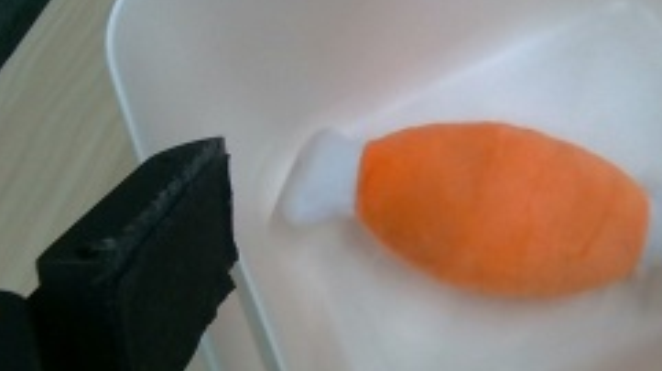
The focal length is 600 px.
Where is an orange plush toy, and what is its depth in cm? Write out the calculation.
Location: (498, 207)
Edge pixels: (309, 146), (637, 256)
Size in pixels = √((637 − 309)² + (256 − 146)²) = 346 px
Physical size ≈ 14.9 cm
Depth = focal length × physical size ÷ size in pixels = 600 × 14.9 ÷ 346 = 25.8 cm
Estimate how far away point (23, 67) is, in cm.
35.1
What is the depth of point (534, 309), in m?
0.27
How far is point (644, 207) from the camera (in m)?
0.25
